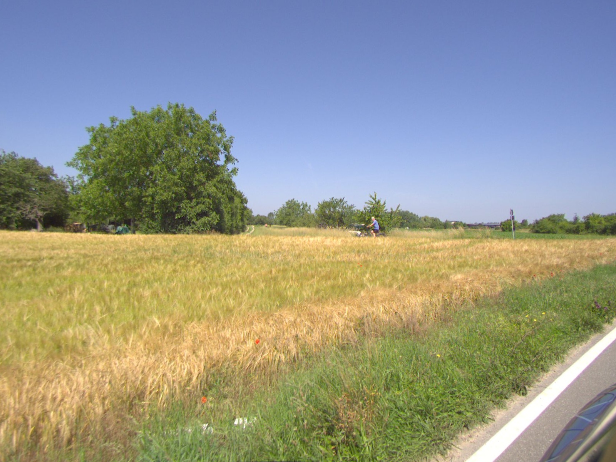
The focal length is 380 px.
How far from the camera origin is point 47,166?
4771 cm

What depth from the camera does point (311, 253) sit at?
16320 millimetres

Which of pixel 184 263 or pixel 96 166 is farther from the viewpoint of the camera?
pixel 96 166

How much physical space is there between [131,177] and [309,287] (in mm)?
24289

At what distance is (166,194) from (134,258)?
1319 cm

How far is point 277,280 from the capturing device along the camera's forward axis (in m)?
9.75

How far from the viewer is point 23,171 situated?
128 ft

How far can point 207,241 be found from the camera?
2055cm

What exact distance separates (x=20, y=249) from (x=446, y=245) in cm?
2096

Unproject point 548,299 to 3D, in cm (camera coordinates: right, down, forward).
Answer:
(404, 111, 678)

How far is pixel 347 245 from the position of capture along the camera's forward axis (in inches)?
729

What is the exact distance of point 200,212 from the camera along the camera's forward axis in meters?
28.2

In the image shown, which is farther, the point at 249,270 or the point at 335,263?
the point at 335,263

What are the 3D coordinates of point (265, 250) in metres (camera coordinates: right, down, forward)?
(-1.95, 0.83, 17.12)

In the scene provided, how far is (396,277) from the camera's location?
32.1 feet

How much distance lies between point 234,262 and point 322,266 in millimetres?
3113

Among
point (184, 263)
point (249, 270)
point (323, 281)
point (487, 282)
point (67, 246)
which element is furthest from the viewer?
point (67, 246)

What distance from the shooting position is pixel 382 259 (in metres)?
14.8

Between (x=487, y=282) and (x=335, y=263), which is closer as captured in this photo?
(x=487, y=282)

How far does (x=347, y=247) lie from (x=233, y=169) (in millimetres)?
14712

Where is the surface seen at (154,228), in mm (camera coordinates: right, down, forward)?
(-11634, -186, 28253)

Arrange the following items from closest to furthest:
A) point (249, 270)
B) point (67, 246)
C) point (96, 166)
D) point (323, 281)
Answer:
point (323, 281) → point (249, 270) → point (67, 246) → point (96, 166)

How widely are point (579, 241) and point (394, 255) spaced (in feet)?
35.6
